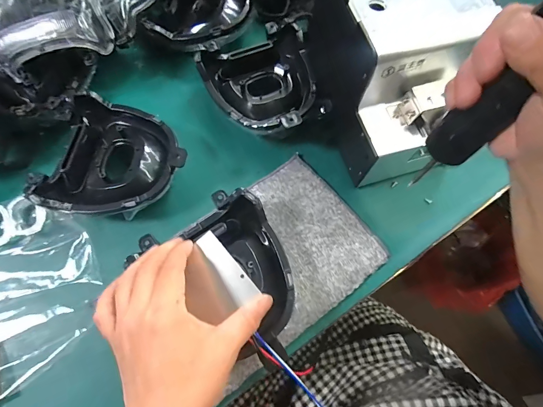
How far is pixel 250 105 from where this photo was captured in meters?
0.36

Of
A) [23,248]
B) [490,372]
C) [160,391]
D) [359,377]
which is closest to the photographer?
[160,391]

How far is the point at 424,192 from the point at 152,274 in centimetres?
30.2

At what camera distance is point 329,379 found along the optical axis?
422 mm

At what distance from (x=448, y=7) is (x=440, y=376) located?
39.7 centimetres

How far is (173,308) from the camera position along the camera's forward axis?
0.20 metres

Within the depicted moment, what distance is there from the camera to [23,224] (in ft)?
1.07

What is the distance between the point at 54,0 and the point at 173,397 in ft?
1.27

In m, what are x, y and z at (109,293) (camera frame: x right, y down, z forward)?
(-0.122, 0.068, 0.228)

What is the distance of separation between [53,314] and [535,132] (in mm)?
414

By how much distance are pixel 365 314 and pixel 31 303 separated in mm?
458

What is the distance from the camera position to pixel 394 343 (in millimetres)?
449

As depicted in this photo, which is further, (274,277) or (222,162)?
(222,162)

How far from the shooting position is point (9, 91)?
365 millimetres

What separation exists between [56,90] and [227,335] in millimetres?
344

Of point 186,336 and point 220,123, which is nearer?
point 186,336

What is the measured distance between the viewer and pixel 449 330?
113.4cm

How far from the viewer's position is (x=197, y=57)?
35.2 cm

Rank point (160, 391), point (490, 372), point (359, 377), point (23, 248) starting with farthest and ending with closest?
point (490, 372) > point (359, 377) > point (23, 248) > point (160, 391)

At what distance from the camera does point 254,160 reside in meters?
0.36

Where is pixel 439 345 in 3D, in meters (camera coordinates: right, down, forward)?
(0.262, 0.222, 0.473)

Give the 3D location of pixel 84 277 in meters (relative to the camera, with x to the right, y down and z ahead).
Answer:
(-0.194, 0.076, 0.315)

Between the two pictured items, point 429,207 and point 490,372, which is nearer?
point 429,207
